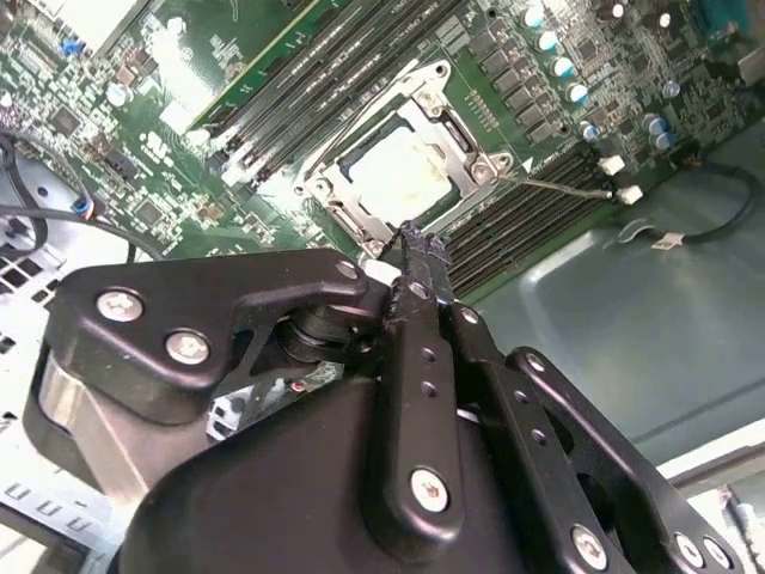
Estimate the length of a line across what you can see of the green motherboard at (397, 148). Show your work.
Actual size ≈ 33.8 cm
Edges: (57, 148), (709, 148)
Size in the image = 709 - 57 = 652 px
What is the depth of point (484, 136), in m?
0.239
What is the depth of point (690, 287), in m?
0.199
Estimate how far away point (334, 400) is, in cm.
8.0
